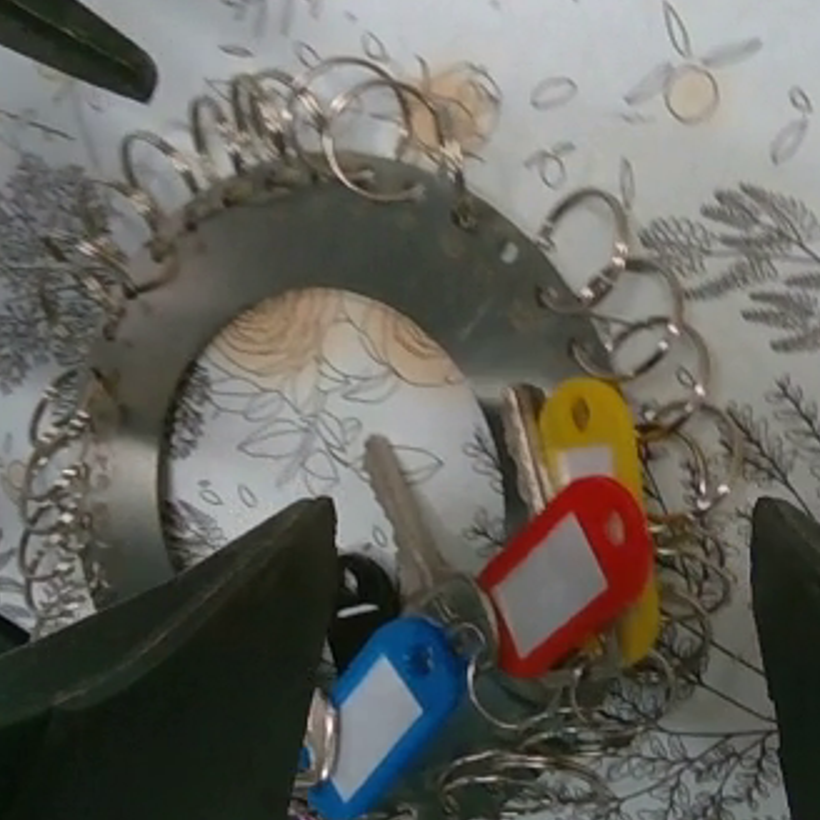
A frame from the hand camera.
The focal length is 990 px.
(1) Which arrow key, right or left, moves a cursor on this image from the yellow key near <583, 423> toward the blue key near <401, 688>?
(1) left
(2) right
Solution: (1)
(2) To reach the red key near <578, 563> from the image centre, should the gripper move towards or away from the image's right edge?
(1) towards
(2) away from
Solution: (1)
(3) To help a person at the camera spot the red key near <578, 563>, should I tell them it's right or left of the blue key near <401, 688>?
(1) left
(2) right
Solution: (2)
